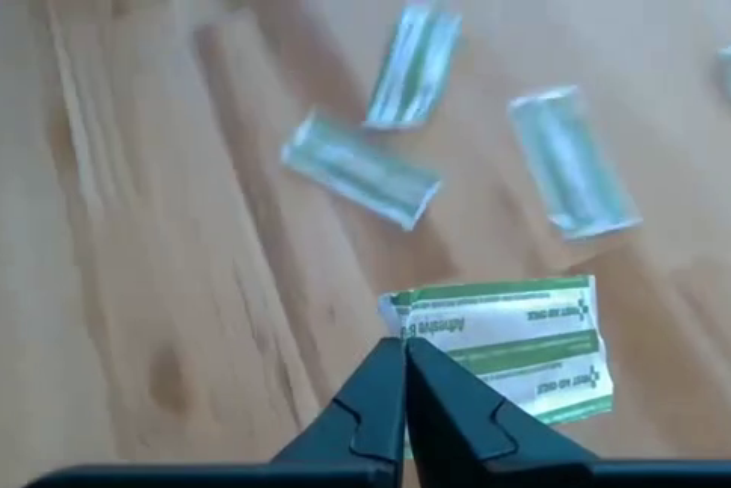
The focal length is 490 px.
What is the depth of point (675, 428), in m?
0.204
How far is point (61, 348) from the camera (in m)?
0.247
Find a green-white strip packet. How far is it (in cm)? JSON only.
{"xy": [388, 186], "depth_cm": 26.0}
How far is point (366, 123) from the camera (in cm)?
27.6
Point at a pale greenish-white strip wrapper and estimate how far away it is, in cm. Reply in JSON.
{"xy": [411, 80], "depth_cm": 28.3}
